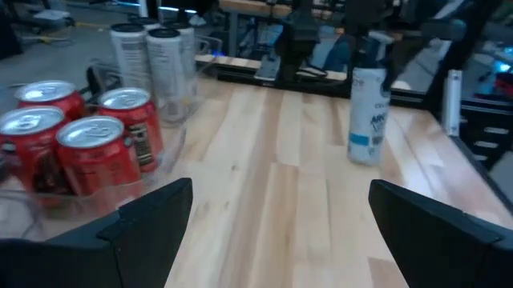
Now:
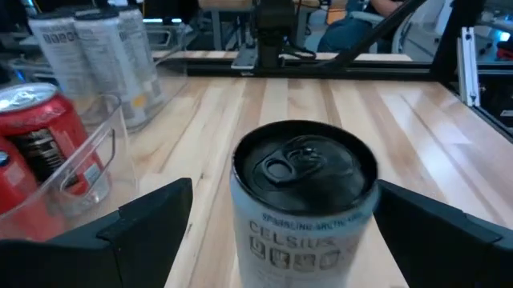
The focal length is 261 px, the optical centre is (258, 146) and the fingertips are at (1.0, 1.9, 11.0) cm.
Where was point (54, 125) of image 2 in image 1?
[147, 120]
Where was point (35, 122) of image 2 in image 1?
[137, 117]
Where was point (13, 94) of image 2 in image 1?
[119, 95]
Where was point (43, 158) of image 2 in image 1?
[137, 142]
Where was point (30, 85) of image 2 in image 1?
[126, 88]
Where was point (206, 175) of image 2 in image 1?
[237, 167]
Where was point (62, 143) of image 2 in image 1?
[150, 133]
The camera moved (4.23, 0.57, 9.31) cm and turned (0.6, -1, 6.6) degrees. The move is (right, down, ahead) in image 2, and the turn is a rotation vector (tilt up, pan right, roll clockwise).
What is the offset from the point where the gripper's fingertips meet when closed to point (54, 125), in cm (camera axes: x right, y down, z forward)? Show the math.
Same point in image 1: (147, 120)
Lens distortion: small
With the camera's turn undone = (147, 120) rotated by (-0.6, 1, -6.6) degrees = (150, 135)
Shift in x = 150 - 54 = 96 px
Pixels from centre = 150 - 258 = -108 px
Depth = (focal length * move right - pixels from centre * move ahead) / shift = (261 * 4.23 - (-108) * 9.31) / 96 = (1104.03 - (-1005.48)) / 96 = 2109.51 / 96 = 22.0 cm
Right of the camera ~ -17.6 cm
Down from the camera ~ -1.8 cm
From the fingertips = (right, down, depth) - fingertips = (-17.6, -1.8, 22.0) - (1.0, 1.9, 11.0) = (-18.6, -3.7, 11.0) cm
Would closing now pinch that exact spot? no
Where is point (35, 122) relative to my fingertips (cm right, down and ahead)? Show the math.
Same point in image 1: (137, 117)
Lens distortion: small
With the camera's turn undone = (137, 117) rotated by (-0.6, 1, -6.6) degrees = (140, 134)
Shift in x = 140 - 35 = 105 px
Pixels from centre = 140 - 258 = -118 px
Depth = (focal length * move right - pixels from centre * move ahead) / shift = (261 * 4.23 - (-118) * 9.31) / 105 = (1104.03 - (-1098.58)) / 105 = 2202.61 / 105 = 21.0 cm
Right of the camera ~ -18.3 cm
Down from the camera ~ -2.0 cm
From the fingertips = (right, down, depth) - fingertips = (-18.3, -2.0, 21.0) - (1.0, 1.9, 11.0) = (-19.3, -3.9, 10.0) cm
Would closing now pinch that exact spot? no
